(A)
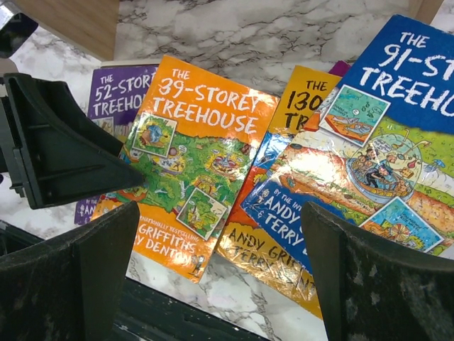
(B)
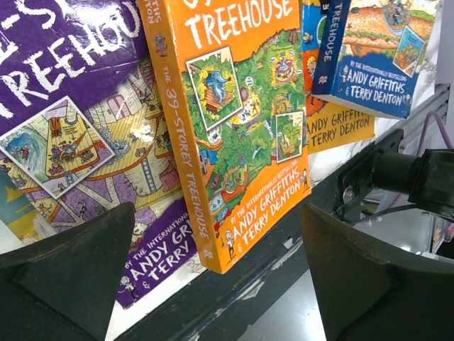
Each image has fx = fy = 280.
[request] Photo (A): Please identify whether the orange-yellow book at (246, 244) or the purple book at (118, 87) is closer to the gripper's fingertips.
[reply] the orange-yellow book
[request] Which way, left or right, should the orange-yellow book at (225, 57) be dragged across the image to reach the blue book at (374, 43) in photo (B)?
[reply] right
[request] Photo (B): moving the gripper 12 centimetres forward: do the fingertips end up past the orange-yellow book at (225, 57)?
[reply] yep
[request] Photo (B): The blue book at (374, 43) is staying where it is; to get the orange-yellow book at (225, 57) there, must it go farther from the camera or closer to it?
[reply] farther
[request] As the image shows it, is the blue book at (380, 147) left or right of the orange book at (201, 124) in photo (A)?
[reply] right
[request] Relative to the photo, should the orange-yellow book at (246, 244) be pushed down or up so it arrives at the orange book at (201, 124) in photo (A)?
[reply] up
